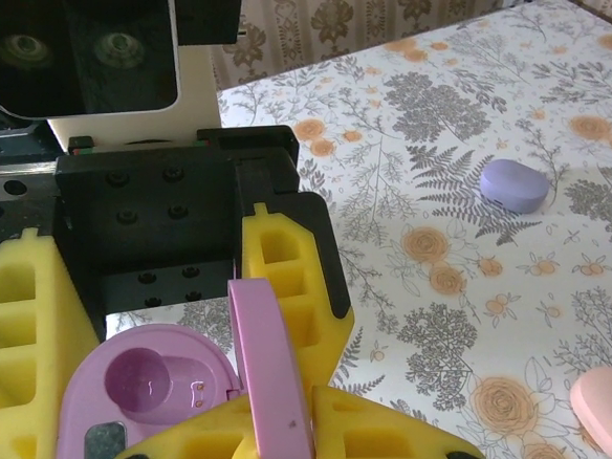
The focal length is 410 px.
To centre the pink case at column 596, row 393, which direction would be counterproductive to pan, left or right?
left

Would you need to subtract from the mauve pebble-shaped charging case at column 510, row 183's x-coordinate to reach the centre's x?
yes

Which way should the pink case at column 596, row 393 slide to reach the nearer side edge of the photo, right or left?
right

